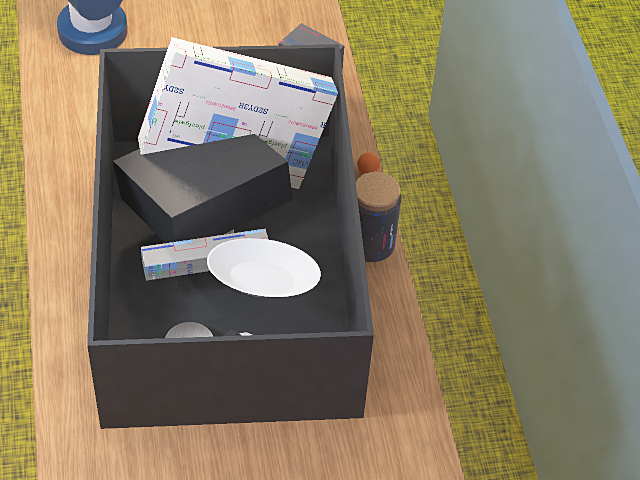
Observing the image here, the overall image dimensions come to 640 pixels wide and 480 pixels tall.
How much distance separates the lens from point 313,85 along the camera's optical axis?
2.21 metres

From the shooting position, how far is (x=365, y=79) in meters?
3.46

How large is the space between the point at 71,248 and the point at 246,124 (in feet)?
1.19

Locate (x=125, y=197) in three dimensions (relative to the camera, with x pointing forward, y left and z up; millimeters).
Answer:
(2231, 320, 70)

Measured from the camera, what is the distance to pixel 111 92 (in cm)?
232.7

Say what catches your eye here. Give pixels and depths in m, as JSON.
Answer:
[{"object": "ball", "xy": [368, 162], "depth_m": 2.371}]

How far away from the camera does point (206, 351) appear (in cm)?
191.3

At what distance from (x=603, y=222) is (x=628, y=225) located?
0.364 feet

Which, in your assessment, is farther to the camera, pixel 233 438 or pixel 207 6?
pixel 207 6

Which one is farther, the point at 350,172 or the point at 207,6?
the point at 207,6

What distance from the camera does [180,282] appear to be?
7.313 ft

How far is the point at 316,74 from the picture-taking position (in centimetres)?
224.7

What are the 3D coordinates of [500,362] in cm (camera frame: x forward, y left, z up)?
(292.5, -38.9, -26.4)

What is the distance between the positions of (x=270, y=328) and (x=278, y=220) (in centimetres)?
22.7

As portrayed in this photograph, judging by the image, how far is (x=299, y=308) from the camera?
7.236 feet

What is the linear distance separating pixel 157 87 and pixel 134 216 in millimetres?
248

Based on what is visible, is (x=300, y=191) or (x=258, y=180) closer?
(x=258, y=180)

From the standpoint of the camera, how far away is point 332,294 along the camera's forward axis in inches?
87.65
